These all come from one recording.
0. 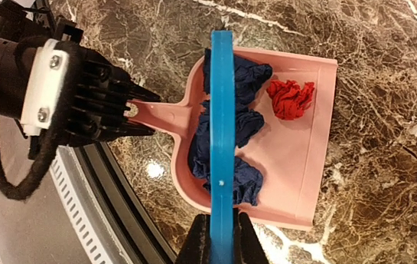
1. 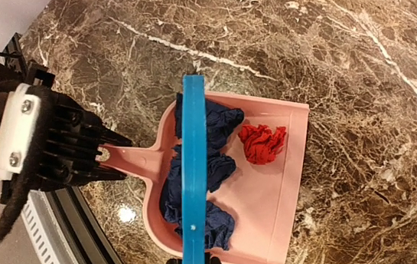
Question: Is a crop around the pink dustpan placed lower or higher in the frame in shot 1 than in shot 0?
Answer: lower

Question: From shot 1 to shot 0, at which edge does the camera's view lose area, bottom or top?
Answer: top

